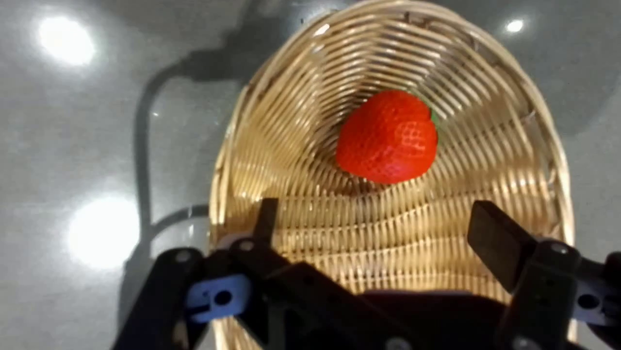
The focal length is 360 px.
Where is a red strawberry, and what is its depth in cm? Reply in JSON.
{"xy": [386, 144], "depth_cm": 15.9}
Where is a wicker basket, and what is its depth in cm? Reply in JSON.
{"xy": [378, 234], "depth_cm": 20.4}
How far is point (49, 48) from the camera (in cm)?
16.4
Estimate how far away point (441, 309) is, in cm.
9.0
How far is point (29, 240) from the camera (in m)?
0.165
